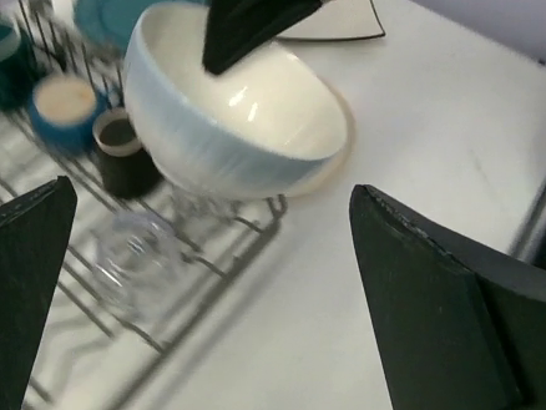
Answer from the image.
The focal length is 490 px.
<question>Suppose the dark mug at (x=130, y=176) stays put and the gripper edges left from the camera's view. Does the gap between them shrink?</question>
<answer>yes</answer>
<question>For the dark mug to come early in a sideways sweep across the picture, which side should the sweep start on, right or left?</question>
<answer>left</answer>
